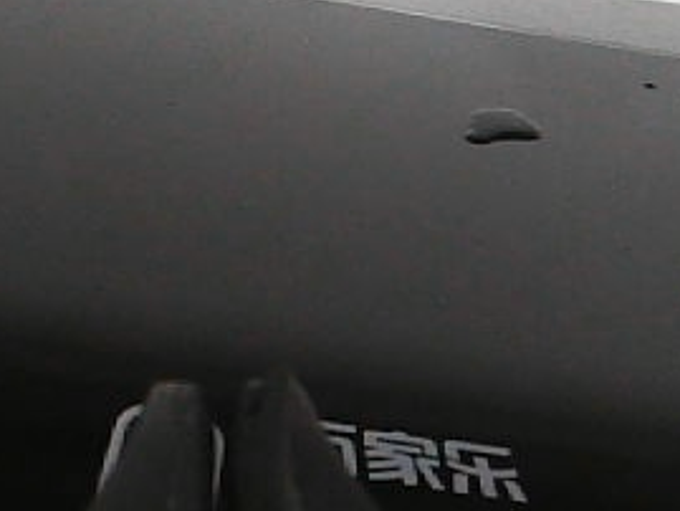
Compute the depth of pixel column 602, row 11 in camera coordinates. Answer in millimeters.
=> 554 millimeters.
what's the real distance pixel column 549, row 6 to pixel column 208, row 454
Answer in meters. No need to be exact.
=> 0.47 meters.
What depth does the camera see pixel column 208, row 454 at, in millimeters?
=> 100 millimeters.
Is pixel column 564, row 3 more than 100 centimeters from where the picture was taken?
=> No.
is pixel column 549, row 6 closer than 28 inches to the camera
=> Yes.
